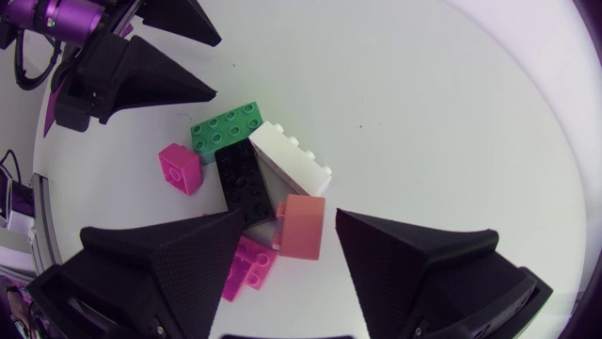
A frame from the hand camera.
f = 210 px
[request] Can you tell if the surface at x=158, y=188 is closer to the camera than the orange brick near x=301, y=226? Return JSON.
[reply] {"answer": false}
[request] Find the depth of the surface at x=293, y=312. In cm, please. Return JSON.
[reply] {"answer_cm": 13.5}
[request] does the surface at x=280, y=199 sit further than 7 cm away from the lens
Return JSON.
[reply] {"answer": true}
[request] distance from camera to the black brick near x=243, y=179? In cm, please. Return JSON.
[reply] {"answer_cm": 15.4}
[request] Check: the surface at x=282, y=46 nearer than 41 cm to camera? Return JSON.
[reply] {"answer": true}
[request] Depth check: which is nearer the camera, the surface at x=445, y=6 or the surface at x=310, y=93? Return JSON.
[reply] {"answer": "surface at x=310, y=93"}
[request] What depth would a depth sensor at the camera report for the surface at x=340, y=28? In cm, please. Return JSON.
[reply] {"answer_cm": 23.7}
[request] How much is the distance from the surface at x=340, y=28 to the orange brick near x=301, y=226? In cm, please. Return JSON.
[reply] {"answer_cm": 24.8}
